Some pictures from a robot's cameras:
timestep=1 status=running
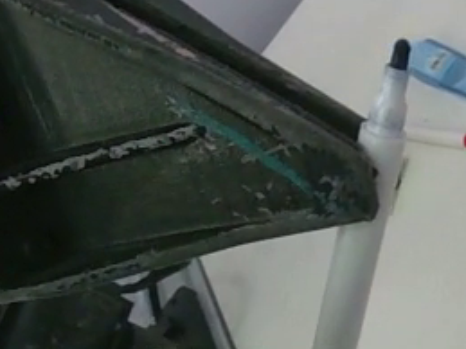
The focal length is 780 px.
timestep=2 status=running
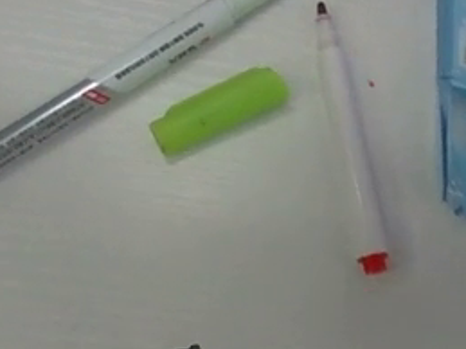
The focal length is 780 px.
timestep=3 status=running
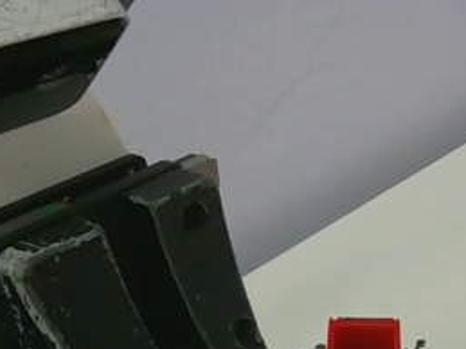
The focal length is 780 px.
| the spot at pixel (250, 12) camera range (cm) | 81.5 |
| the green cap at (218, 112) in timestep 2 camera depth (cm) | 23.9 |
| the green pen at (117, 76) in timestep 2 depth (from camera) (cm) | 24.4 |
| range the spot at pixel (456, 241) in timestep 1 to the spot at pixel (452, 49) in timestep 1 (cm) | 15.0 |
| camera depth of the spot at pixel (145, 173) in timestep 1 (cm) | 16.0 |
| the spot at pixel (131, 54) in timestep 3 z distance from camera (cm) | 79.5 |
